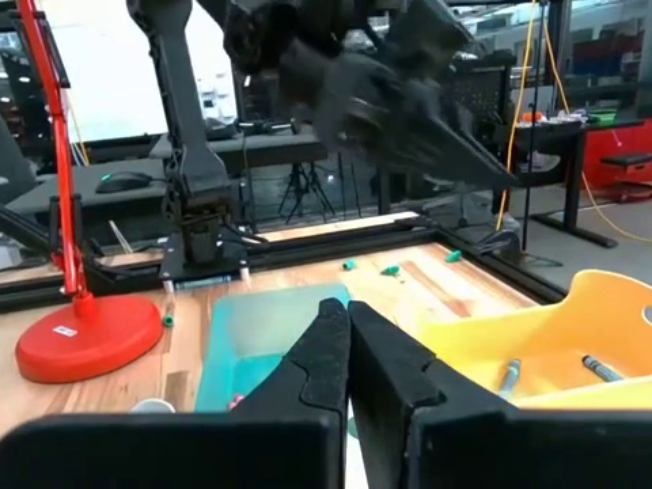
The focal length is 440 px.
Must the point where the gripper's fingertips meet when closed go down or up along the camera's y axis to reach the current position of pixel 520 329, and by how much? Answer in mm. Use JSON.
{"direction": "down", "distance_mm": 55}

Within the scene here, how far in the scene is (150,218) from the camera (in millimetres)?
992

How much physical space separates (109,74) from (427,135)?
3273mm

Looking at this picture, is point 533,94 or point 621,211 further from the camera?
point 621,211

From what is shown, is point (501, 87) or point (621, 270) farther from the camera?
point (621, 270)

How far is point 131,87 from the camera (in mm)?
3009

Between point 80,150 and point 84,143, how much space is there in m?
0.078

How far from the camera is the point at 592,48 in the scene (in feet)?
13.270

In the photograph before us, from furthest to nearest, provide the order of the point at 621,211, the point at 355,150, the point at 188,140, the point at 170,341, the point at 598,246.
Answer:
1. the point at 621,211
2. the point at 598,246
3. the point at 188,140
4. the point at 170,341
5. the point at 355,150

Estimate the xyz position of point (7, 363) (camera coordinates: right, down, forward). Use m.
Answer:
(-0.342, 0.127, 0.456)

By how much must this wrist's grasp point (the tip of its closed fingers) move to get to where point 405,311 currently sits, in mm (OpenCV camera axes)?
(83, 58, 396)

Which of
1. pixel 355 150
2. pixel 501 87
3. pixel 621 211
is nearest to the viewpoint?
pixel 355 150

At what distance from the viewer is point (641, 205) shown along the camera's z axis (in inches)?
136.17

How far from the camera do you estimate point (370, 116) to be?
266 mm

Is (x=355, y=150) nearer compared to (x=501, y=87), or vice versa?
(x=355, y=150)

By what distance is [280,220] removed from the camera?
12.267ft

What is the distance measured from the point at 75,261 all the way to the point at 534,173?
301.8cm

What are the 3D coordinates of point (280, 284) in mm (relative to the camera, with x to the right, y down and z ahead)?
(-63, 55, 603)

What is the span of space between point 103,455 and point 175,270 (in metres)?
0.610

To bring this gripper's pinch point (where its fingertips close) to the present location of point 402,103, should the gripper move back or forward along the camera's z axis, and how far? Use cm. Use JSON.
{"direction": "forward", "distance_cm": 16.4}

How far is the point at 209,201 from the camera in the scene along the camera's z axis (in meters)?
0.599

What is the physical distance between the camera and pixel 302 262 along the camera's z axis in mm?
663

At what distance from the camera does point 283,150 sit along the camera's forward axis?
3.408 feet

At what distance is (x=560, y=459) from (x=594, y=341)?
0.415 m

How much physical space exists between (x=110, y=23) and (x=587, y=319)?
3361mm

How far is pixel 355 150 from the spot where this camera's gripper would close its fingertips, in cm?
18.5

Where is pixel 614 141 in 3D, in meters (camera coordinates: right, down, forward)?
(2.219, -0.791, 3.444)
